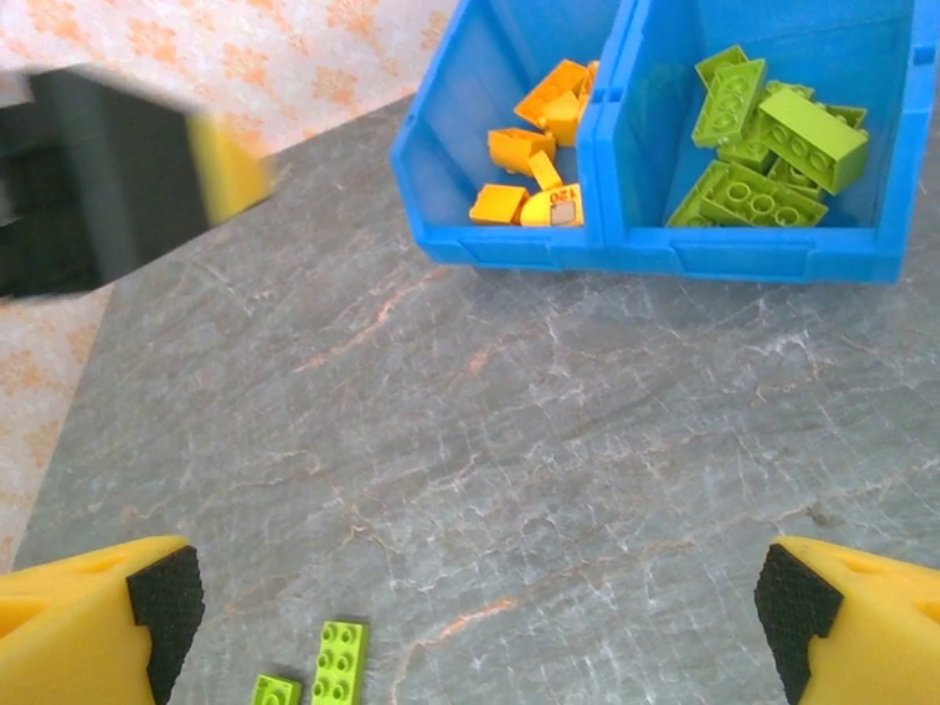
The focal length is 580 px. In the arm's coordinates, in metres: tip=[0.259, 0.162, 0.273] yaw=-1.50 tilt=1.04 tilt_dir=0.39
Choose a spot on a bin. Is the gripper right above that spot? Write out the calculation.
Bin: pixel (661, 253)
Where the gripper would land: (716, 632)
Error right in the picture ≈ 0.015 m (measured parallel to the ground, though from here the point appears left of the landing spot)
Error up in the picture ≈ 0.202 m
Picture right, in the arm's axes = (cos(yaw), sin(yaw)) = (cos(-1.50), sin(-1.50)) = (0.071, -0.997)
Picture up, in the arm's axes = (-sin(yaw), cos(yaw)) = (0.997, 0.071)
Move = error right * picture right + error up * picture up = 0.015 * (0.071, -0.997) + 0.202 * (0.997, 0.071) = (0.202, -0.001) m
New position = tip + move = (0.259, 0.162) + (0.202, -0.001) = (0.461, 0.161) m
Distance to move = sqrt(0.202^2 + (-0.001)^2) = 0.202 m
Lined up (within 0.02 m)? 0.202 >= 0.02, so no
